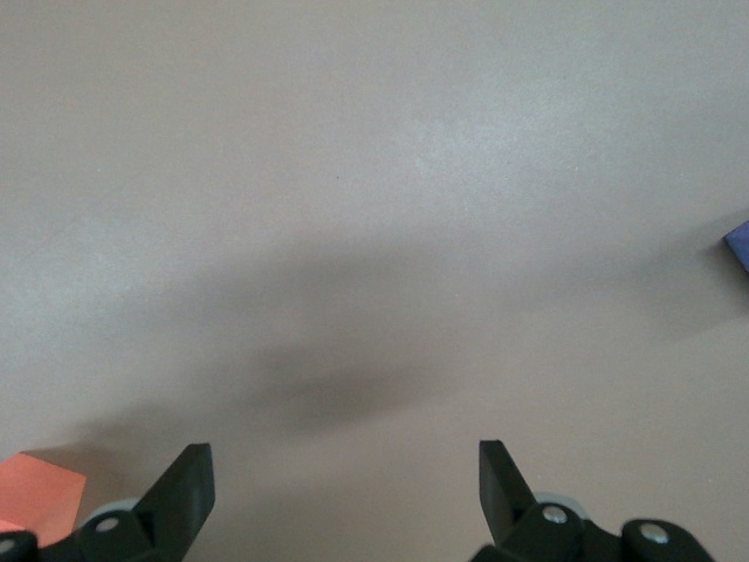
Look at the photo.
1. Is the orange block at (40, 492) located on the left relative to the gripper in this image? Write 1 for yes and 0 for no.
1
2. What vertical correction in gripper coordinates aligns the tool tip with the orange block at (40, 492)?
down by 11.7 cm
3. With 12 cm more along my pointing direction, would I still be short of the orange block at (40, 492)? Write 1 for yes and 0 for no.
1
